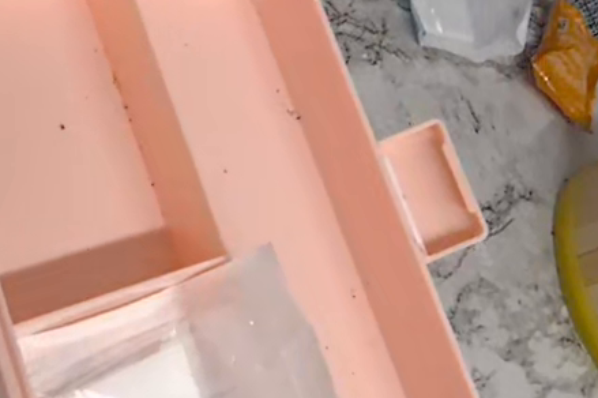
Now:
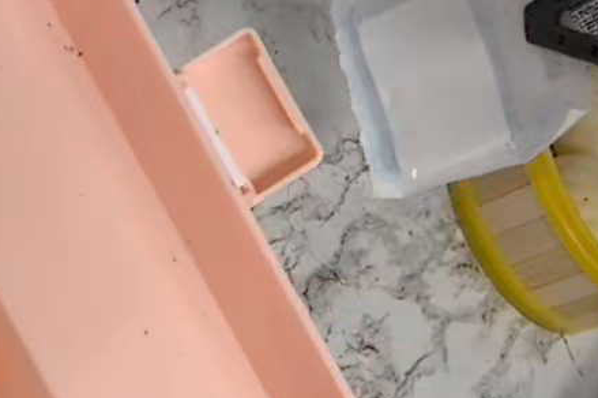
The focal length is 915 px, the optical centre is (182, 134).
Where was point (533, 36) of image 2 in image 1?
moved
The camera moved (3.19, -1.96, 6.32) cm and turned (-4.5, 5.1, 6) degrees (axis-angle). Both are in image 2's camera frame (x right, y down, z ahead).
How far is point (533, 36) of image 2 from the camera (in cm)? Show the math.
Same point in image 1: it moved, so can't triangulate
Estimated depth ≈ 35.1 cm
